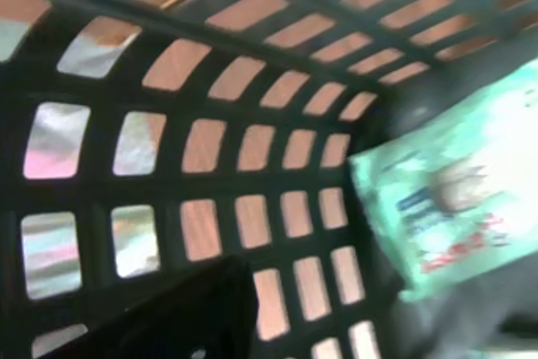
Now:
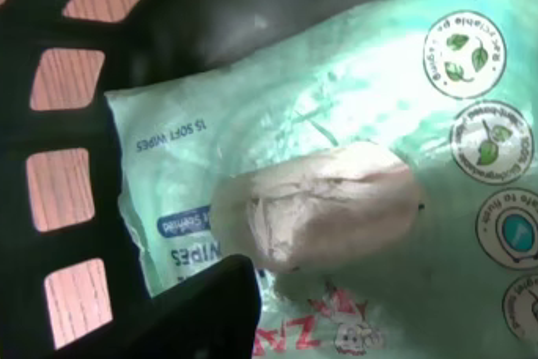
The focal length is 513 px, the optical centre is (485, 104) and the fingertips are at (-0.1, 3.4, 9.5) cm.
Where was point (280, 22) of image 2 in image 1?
[434, 107]
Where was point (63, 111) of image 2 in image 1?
[332, 167]
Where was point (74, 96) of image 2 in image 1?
[337, 159]
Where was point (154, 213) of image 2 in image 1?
[395, 200]
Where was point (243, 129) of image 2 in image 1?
[438, 149]
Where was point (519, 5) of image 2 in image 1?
out of view
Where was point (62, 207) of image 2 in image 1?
[335, 217]
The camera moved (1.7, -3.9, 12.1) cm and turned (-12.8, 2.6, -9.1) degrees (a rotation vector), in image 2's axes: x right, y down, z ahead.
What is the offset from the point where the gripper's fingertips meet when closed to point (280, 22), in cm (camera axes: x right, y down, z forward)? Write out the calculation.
Match in image 1: (434, 107)
Lens distortion: small
Without the rotation = (434, 107) rotated by (12.8, -2.6, 9.1) degrees = (418, -20)
Parallax in x = 418 - 280 = 138 px
Pixels from centre = 418 - 485 = -67 px
Depth = (focal length * move right - pixels from centre * move ahead) / parallax = (513 * 1.7 - (-67) * 12.1) / 138 = (872.1 - (-810.7)) / 138 = 1682.8 / 138 = 12.2 cm
Right of the camera = (x - centre x) * depth / focal length = (280 - 485) * 12.2 / 513 = -4.9 cm
Down from the camera = (y - centre y) * depth / focal length = (22 - 104) * 12.2 / 513 = -2.0 cm
From the fingertips = (right, down, depth) - fingertips = (-4.9, -2.0, 12.2) - (-0.1, 3.4, 9.5) = (-4.8, -5.4, 2.7) cm
Between the fingers? no
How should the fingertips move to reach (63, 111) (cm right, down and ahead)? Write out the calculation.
Match in image 1: (332, 167)
Lens distortion: small
Without the rotation = (332, 167) rotated by (12.8, -2.6, 9.1) degrees = (307, 25)
Parallax in x = 307 - 63 = 244 px
Pixels from centre = 307 - 485 = -178 px
Depth = (focal length * move right - pixels from centre * move ahead) / parallax = (513 * 1.7 - (-178) * 12.1) / 244 = (872.1 - (-2153.8)) / 244 = 3025.9 / 244 = 12.4 cm
Right of the camera = (x - centre x) * depth / focal length = (63 - 485) * 12.4 / 513 = -10.2 cm
Down from the camera = (y - centre y) * depth / focal length = (111 - 104) * 12.4 / 513 = 0.2 cm
From the fingertips = (right, down, depth) - fingertips = (-10.2, 0.2, 12.4) - (-0.1, 3.4, 9.5) = (-10.1, -3.2, 2.9) cm
Between the fingers? no
